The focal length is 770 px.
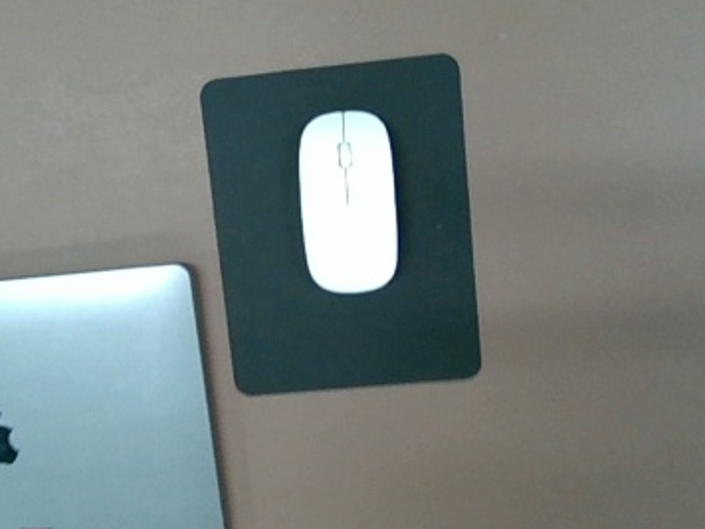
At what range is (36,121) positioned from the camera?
494mm

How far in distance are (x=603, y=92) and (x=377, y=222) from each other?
0.162 metres

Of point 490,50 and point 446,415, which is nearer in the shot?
point 490,50

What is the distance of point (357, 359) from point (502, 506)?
0.464 ft

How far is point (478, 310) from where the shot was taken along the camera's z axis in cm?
50.3

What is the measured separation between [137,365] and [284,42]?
23.0 cm

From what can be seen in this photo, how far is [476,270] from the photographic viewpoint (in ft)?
1.637

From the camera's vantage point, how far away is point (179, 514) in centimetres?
51.9

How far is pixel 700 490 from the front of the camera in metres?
0.515

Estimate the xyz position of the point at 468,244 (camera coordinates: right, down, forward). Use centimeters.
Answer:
(7.4, -1.3, 49.6)

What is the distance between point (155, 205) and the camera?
0.499 meters

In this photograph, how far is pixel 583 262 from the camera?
496 millimetres

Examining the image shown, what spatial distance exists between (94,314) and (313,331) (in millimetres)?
146

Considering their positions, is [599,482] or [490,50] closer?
[490,50]

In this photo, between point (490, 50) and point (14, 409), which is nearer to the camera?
point (490, 50)

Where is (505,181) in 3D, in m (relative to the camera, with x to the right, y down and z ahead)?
(0.097, -0.053, 0.491)

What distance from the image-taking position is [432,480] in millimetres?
519

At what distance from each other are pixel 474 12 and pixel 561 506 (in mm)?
328

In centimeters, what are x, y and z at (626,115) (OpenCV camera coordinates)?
(17.0, -9.2, 48.3)

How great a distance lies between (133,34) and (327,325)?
0.224 m

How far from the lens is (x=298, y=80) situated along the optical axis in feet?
1.590
